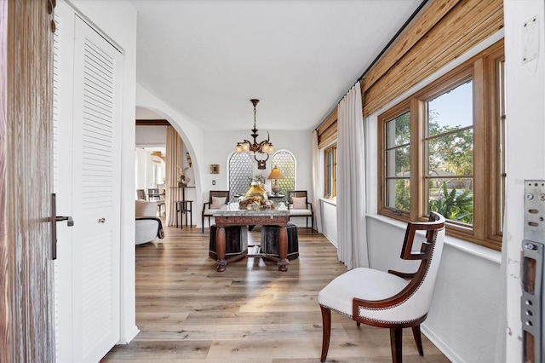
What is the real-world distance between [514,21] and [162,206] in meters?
11.3

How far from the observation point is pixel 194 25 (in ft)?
6.81

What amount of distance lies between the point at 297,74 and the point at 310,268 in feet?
8.48

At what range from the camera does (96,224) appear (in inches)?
60.2

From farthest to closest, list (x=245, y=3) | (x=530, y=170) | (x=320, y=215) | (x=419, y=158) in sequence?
1. (x=320, y=215)
2. (x=419, y=158)
3. (x=245, y=3)
4. (x=530, y=170)

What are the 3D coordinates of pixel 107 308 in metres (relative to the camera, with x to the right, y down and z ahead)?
(-1.11, 0.86, 1.64)

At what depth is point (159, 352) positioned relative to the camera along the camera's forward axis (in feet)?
5.67

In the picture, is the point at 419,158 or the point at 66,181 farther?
the point at 419,158

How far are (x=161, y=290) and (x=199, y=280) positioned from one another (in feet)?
1.43

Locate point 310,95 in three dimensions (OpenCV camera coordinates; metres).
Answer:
(0.59, -1.35, 3.78)

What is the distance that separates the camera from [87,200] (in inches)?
57.0

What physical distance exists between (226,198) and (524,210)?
612 cm

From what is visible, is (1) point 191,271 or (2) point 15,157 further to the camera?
(1) point 191,271

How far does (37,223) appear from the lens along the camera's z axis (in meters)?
0.79

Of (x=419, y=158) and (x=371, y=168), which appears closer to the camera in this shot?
(x=419, y=158)

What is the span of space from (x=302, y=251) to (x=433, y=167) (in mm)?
2664

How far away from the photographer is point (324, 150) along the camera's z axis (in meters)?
5.92

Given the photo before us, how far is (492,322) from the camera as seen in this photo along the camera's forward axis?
1.33 meters

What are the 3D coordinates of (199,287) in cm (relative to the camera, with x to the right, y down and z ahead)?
(-84, 122, 278)

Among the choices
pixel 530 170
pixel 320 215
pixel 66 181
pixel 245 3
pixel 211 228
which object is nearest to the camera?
pixel 530 170

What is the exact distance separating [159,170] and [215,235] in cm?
1060

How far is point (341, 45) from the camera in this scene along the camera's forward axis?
2365 millimetres

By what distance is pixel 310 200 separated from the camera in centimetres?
653
